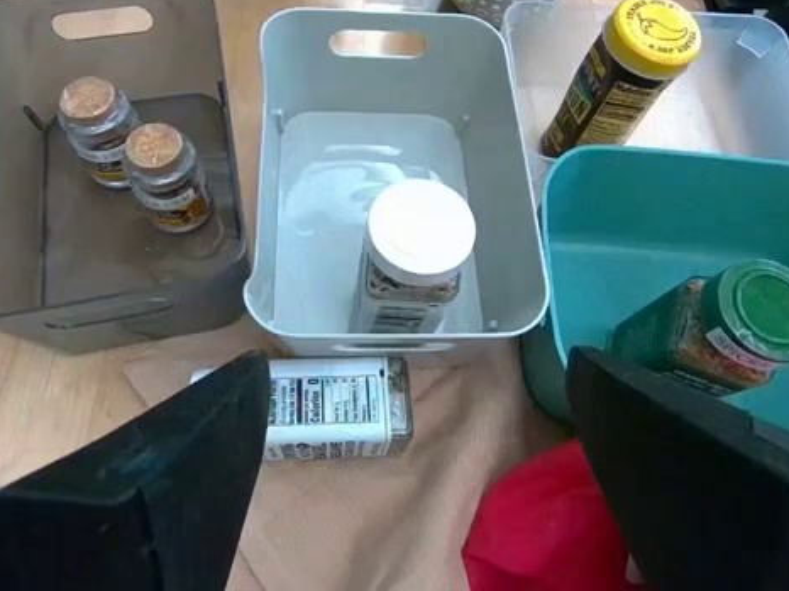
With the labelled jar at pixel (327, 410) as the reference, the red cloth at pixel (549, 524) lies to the right in the picture.
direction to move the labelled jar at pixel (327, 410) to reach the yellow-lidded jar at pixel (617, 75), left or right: right
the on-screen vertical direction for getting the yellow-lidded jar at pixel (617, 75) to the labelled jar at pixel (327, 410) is down
